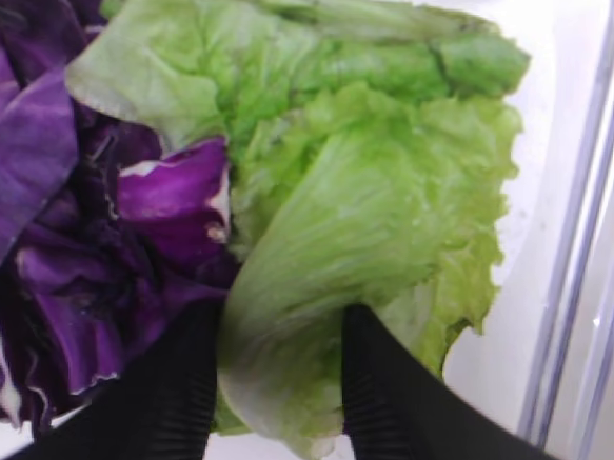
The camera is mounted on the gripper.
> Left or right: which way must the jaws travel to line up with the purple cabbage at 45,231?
The answer is left.
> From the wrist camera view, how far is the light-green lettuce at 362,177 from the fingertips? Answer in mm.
47 millimeters in a straight line.
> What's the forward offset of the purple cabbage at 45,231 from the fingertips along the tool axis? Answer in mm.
About 18 millimeters.
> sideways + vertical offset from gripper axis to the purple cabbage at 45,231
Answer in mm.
Shift 58 millimeters to the left and 21 millimeters up.
